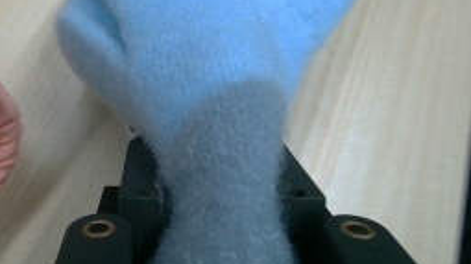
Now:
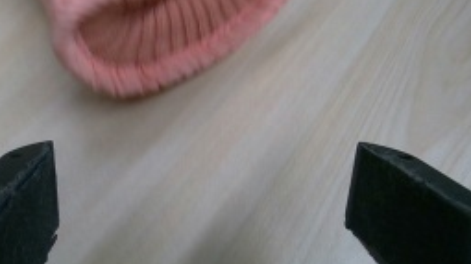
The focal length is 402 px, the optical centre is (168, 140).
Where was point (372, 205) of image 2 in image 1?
on the gripper
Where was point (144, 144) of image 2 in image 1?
out of view
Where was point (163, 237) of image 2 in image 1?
out of view
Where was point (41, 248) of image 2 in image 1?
on the gripper
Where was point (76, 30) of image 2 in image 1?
out of view
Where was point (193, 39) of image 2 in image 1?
out of view
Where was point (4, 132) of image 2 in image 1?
out of view
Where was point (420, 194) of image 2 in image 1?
on the gripper
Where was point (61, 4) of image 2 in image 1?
out of view
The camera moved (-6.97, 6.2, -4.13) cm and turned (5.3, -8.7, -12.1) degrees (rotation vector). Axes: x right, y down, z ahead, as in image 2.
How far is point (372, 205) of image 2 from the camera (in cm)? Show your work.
In image 1: it moves with the camera, so can't triangulate
Estimated depth ~ 8.9 cm
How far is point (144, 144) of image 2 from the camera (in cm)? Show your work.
In image 1: out of view, so can't triangulate
Estimated depth ~ 14.5 cm
